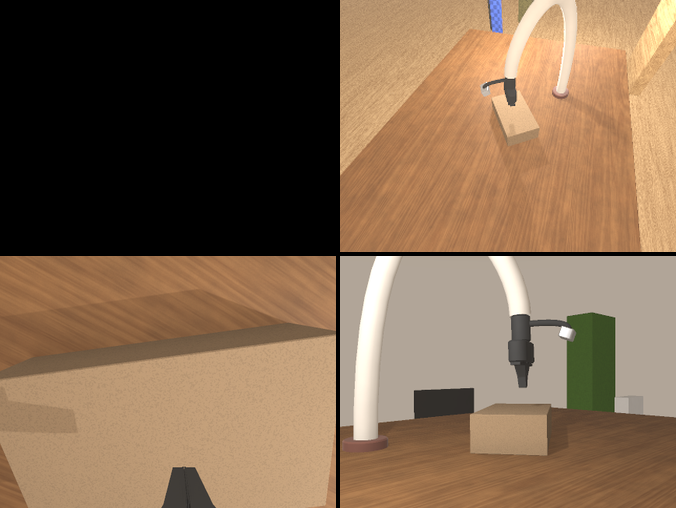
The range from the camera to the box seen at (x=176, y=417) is 6.6 inches.
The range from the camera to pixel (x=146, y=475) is 7.3 inches.
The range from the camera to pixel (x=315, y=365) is 6.2 inches.
